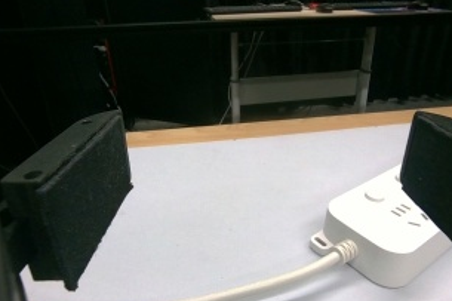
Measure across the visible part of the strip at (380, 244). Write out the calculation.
Actual size ≈ 7.3 cm
Opposite edges: (346, 193), (406, 283)
Size in the image = √((406 − 346)² + (283 − 193)²) = 108 px
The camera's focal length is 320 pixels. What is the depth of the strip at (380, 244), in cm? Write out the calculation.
Depth = focal length × actual size ÷ size in the image = 320 × 7.3 ÷ 108 = 21.6 cm
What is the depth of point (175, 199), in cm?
30.4
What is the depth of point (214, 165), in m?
0.362
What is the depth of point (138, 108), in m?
2.095
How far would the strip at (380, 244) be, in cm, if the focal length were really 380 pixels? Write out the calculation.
Depth = focal length × actual size ÷ size in the image = 380 × 7.3 ÷ 108 = 25.7 cm
